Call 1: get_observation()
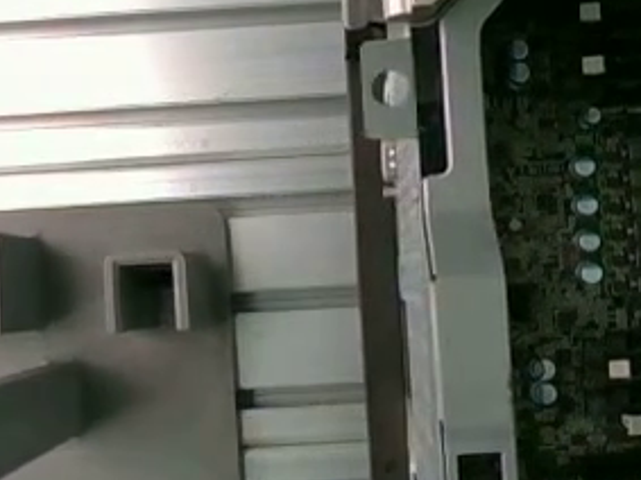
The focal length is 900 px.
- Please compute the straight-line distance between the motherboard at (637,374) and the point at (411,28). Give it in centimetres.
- Somewhere around 19.0 cm.
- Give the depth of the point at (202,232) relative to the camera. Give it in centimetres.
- Looks like 37.1 cm.
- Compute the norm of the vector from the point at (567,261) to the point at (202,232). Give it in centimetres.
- Close to 14.7 cm.
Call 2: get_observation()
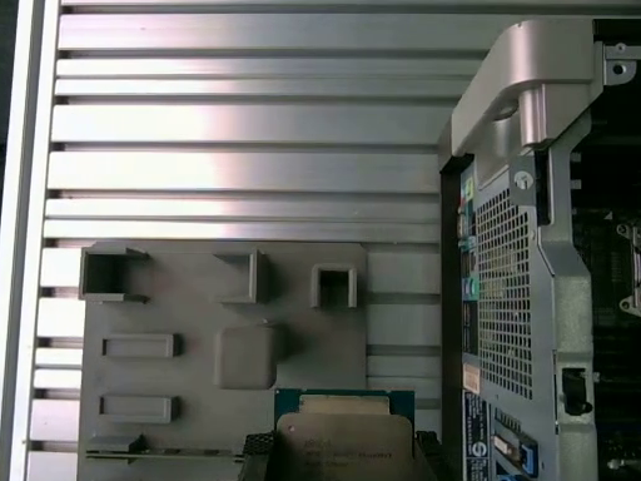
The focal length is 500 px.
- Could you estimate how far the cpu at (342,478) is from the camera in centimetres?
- Maybe 14.9 cm.
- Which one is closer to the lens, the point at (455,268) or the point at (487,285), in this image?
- Should be the point at (487,285).
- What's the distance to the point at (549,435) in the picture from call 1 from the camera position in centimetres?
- Estimated at 34.7 cm.
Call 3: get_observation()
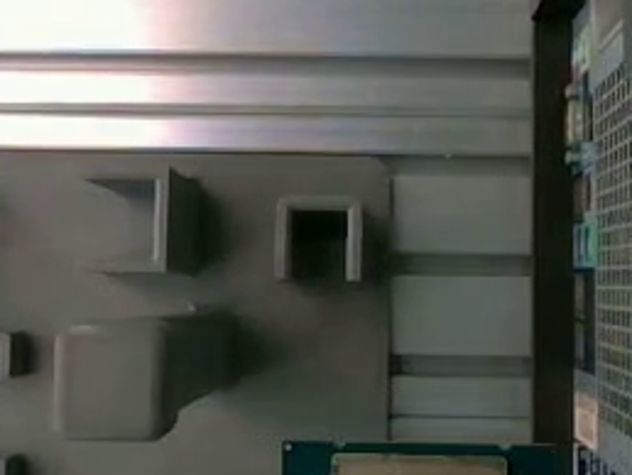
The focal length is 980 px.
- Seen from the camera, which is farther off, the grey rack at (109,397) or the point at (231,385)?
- The point at (231,385), it's more distant.
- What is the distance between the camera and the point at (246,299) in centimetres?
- That's 38.5 cm.
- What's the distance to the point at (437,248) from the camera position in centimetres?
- 38.6 cm from the camera.
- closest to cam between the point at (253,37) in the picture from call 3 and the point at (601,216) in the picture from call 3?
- That's the point at (601,216) in the picture from call 3.
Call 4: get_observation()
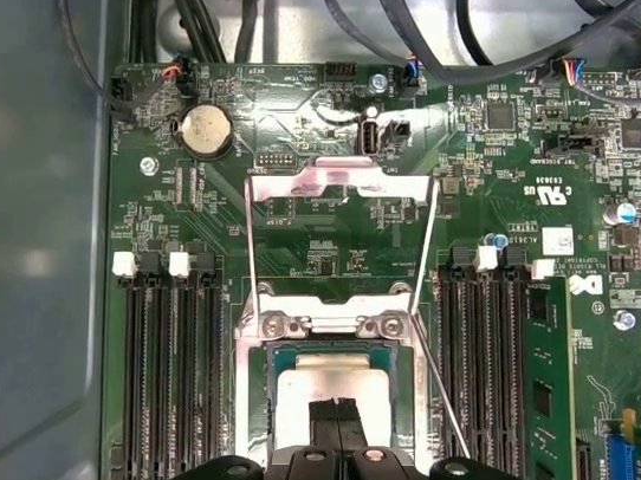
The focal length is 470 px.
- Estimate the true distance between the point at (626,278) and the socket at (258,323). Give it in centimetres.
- I get 15.3 cm.
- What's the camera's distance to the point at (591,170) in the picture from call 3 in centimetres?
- Approximately 33.0 cm.
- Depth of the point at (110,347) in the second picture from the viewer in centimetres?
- 36.8 cm, roughly.
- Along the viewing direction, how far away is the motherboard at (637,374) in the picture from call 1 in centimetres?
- 34.4 cm, roughly.
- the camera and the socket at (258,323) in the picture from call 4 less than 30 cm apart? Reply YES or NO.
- YES
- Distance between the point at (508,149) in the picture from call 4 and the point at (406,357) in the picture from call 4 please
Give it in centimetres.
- That's roughly 9.7 cm.
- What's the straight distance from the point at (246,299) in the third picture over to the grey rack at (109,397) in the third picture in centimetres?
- Approximately 14.3 cm.
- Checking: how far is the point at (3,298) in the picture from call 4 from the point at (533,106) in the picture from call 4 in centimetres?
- 20.6 cm or so.
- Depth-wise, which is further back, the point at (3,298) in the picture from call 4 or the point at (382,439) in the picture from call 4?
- The point at (382,439) in the picture from call 4 is more distant.
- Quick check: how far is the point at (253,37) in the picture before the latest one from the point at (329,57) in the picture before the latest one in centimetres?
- Best guess: 3.2 cm.
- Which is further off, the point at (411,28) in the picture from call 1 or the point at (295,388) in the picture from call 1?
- It would be the point at (295,388) in the picture from call 1.
